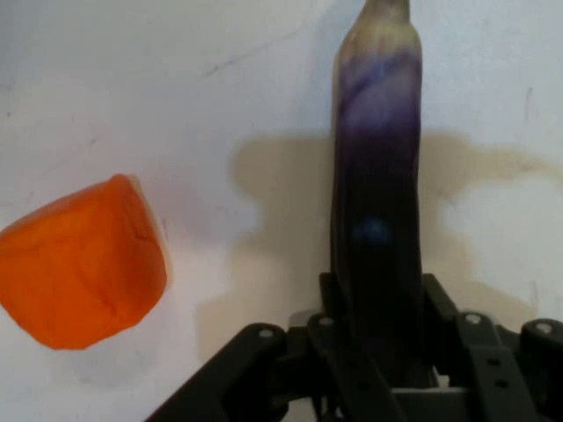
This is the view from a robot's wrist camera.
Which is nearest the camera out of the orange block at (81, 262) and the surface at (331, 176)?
the orange block at (81, 262)
